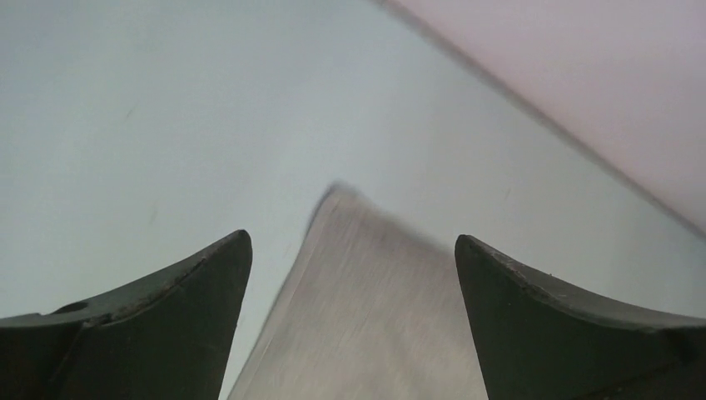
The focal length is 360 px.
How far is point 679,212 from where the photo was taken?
1.503 ft

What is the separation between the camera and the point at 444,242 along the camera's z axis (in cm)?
34.4

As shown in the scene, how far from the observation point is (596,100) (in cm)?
31.5

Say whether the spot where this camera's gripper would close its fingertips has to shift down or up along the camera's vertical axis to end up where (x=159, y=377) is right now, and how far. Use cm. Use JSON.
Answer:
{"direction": "down", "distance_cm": 2.3}

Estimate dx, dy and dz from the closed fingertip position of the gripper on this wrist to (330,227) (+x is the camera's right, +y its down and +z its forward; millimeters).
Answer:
(-19, 4, 152)

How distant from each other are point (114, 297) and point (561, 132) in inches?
16.57

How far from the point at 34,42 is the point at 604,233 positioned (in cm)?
55.4

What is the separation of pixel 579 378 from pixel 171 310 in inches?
3.57

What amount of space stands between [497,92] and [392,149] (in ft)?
0.415

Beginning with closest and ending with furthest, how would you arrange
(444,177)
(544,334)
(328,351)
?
(544,334)
(328,351)
(444,177)

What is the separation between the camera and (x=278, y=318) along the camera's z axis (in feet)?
0.966

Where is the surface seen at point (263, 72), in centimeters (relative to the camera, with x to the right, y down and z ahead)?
(-6.9, -9.7, 27.0)

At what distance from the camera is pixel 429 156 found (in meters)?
0.328

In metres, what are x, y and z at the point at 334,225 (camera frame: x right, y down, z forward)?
(-0.017, 0.020, 0.302)

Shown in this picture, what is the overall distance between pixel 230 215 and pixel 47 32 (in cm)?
16.1

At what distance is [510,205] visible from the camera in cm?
36.7

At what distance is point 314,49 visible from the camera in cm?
28.2

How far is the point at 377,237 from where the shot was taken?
318mm

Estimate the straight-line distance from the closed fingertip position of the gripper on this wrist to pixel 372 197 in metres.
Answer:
0.165

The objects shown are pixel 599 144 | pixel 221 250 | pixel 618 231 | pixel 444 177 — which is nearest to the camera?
pixel 221 250

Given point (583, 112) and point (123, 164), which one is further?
point (583, 112)

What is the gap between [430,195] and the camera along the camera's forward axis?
0.332 meters

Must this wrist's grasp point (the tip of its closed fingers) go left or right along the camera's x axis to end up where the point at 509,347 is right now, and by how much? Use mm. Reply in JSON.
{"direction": "right", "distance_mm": 44}

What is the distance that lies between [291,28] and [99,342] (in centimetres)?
26.4

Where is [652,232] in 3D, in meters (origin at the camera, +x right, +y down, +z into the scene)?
(0.381, 0.040, 0.453)

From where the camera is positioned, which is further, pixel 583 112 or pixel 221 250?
pixel 583 112
